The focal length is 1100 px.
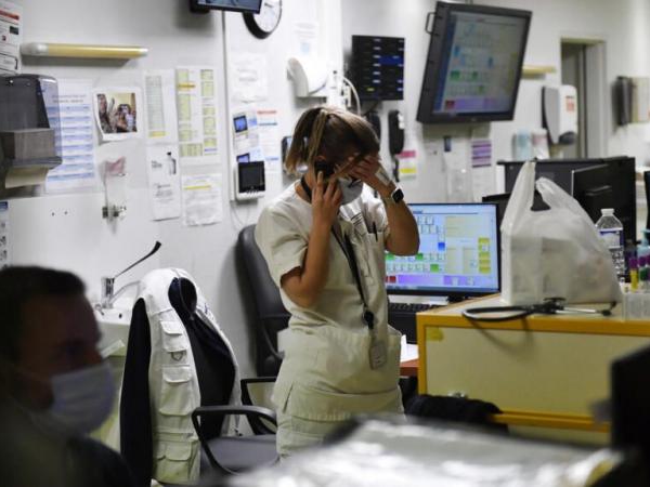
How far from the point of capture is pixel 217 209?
5090 millimetres

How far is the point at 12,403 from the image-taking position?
1.71 meters

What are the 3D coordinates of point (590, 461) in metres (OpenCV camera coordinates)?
(0.25, 0.21, 1.05)

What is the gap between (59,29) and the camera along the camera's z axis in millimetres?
4179

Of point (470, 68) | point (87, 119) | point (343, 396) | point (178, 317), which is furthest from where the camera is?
point (470, 68)

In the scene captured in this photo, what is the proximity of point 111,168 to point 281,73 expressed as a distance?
141 centimetres

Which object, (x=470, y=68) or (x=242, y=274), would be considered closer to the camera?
(x=242, y=274)

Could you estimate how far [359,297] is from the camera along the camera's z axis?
2915 mm

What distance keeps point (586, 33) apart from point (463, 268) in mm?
5043

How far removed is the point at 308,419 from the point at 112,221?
180 centimetres

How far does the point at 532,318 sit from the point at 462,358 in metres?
0.18

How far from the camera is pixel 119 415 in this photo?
350 cm

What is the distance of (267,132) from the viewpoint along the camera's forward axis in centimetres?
543

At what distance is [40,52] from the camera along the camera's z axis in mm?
4027

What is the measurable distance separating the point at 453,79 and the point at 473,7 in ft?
1.47

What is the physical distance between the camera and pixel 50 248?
407cm

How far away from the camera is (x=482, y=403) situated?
2.23m

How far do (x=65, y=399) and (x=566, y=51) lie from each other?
7929 millimetres

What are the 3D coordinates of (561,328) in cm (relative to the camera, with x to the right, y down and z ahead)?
(48, 17, 223)

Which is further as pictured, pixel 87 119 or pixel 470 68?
pixel 470 68

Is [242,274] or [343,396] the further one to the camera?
[242,274]

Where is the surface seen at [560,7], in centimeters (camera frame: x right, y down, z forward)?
(176, -177, 822)

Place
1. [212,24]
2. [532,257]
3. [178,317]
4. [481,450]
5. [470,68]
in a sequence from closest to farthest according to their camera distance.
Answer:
[481,450]
[532,257]
[178,317]
[212,24]
[470,68]
